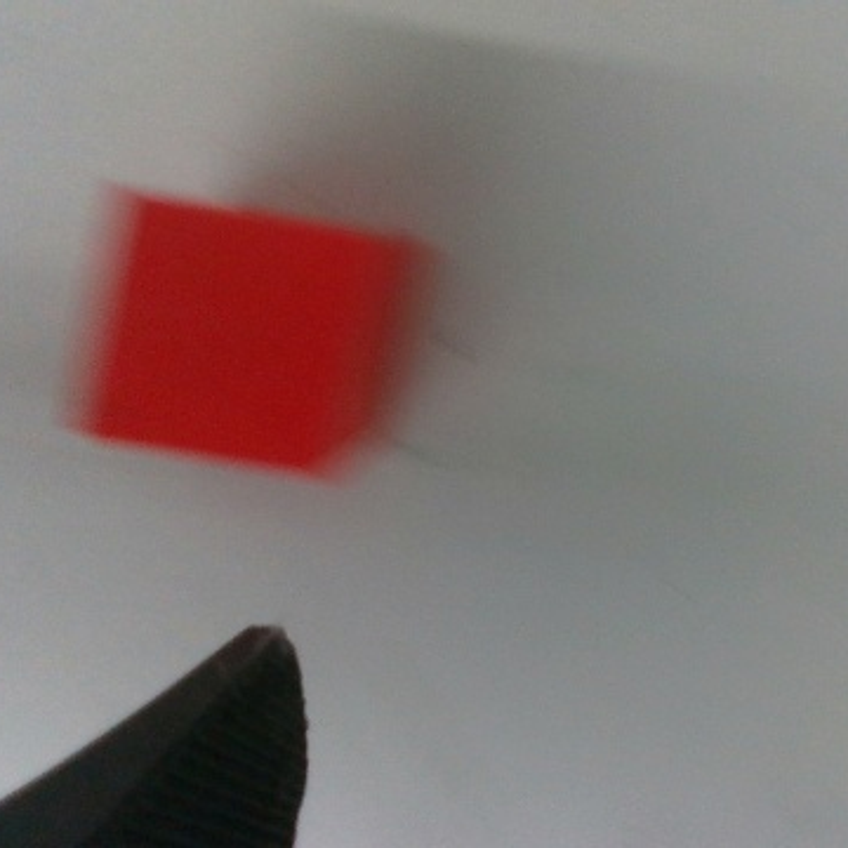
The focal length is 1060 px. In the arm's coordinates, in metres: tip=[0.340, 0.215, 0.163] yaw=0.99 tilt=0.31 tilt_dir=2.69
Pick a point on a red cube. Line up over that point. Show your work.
Red cube: pixel (248, 345)
Going straight down, the gripper lands at: (619, 544)
Gap right in the picture ~ -0.067 m
Gap up in the picture ~ 0.045 m
Picture right, in the arm's axes = (cos(yaw), sin(yaw)) = (cos(0.99), sin(0.99)) = (0.549, 0.836)
Picture up, in the arm's axes = (-sin(yaw), cos(yaw)) = (-0.836, 0.549)
Move = gap right * picture right + gap up * picture up = -0.067 * (0.549, 0.836) + 0.045 * (-0.836, 0.549) = (-0.074, -0.031) m
Target = tip + move = (0.340, 0.215) + (-0.074, -0.031) = (0.266, 0.184) m
Length of the move = sqrt((-0.074)**2 + (-0.031)**2) = 0.080 m
Lined up already (within 0.02 m)? 0.080 >= 0.02, so no
